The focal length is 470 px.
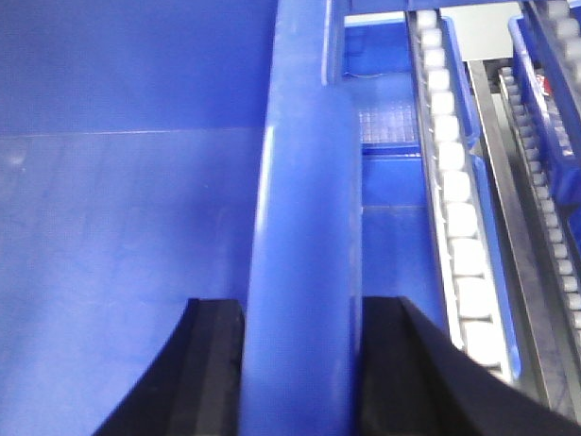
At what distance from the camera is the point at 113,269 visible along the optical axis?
29.1 centimetres

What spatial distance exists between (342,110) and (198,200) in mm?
200

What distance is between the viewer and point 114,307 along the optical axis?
27.9 cm

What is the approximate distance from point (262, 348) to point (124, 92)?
0.248 meters

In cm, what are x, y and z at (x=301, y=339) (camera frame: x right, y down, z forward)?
(0.2, 2.3, 9.0)

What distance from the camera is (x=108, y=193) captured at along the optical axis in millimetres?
315

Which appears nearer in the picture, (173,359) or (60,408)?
(173,359)

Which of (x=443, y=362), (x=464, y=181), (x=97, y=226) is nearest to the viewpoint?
(x=443, y=362)

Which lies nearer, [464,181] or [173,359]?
[173,359]

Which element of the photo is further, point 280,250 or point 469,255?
point 469,255

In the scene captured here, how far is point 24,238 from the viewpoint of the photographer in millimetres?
313

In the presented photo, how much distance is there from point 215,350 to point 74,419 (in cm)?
21.4

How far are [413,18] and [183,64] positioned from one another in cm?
37.6

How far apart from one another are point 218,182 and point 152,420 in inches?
9.37

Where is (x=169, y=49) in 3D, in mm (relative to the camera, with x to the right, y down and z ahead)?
(-66, -92, 250)

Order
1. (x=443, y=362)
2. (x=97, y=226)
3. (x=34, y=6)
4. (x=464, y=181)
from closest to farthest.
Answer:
(x=443, y=362) < (x=34, y=6) < (x=97, y=226) < (x=464, y=181)

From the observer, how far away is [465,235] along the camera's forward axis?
0.393 meters

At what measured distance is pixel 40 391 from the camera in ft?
0.881

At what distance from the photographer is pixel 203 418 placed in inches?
3.00

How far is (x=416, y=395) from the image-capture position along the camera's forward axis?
3.19 inches

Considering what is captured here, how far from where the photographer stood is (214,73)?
26.5 cm

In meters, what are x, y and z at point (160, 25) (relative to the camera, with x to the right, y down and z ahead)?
(-0.066, -0.099, 0.235)

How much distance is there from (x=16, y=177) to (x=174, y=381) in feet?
1.011
